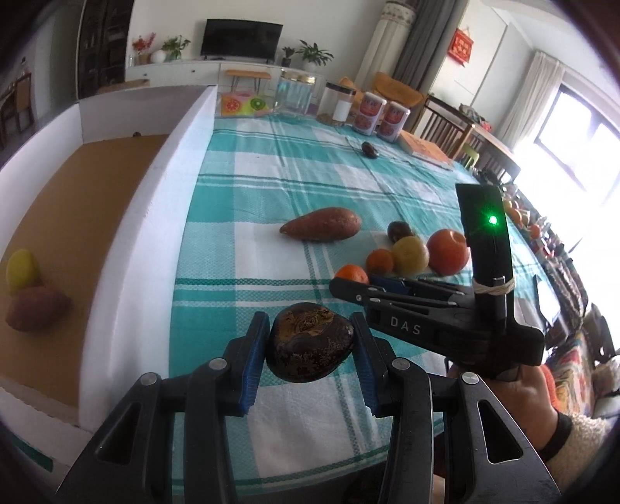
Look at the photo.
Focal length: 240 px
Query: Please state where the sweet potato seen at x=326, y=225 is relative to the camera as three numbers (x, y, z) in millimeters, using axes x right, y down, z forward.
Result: 21, -34, 257
